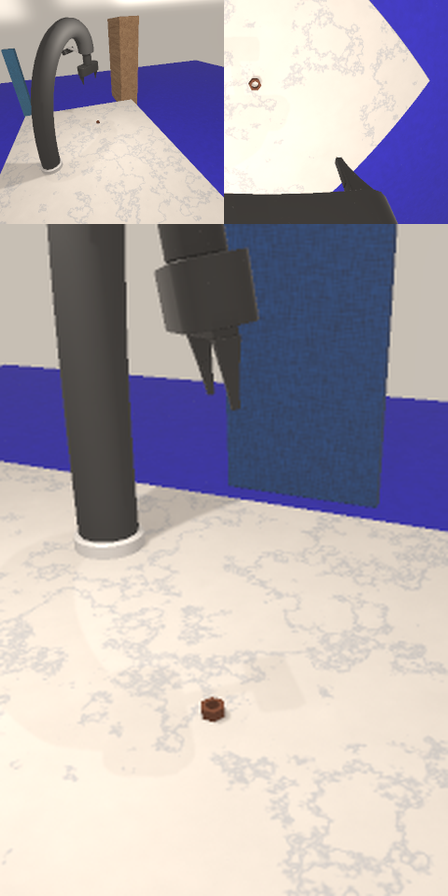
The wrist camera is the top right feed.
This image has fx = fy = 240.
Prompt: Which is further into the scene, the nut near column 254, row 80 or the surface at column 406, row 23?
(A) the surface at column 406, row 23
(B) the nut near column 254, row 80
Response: (A) the surface at column 406, row 23

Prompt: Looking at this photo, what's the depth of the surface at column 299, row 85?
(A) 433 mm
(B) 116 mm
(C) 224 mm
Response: (A) 433 mm

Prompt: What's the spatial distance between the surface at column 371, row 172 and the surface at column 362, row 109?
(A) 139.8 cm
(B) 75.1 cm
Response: (A) 139.8 cm

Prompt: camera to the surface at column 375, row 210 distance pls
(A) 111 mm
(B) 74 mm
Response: (A) 111 mm

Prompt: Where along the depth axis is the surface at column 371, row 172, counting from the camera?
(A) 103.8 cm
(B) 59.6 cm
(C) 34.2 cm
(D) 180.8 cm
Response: (D) 180.8 cm

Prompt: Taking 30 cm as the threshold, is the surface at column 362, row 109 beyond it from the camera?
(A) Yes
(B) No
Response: (A) Yes

